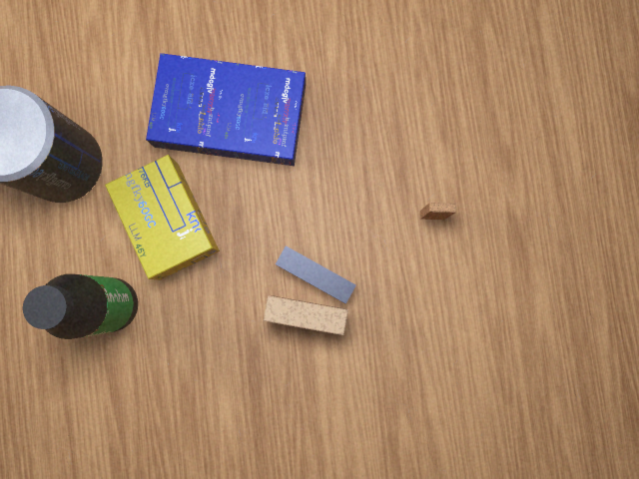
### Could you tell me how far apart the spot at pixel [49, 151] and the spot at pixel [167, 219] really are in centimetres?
~10.8 cm

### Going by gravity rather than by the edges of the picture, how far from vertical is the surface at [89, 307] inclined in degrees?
~24°

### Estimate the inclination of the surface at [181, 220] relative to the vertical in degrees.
~90°

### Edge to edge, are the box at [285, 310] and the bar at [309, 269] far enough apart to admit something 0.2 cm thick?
yes

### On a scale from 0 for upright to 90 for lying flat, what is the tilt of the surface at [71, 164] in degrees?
~0°

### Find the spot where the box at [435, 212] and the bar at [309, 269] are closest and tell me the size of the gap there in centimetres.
~8.5 cm

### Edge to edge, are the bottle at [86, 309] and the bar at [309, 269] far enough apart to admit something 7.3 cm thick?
yes

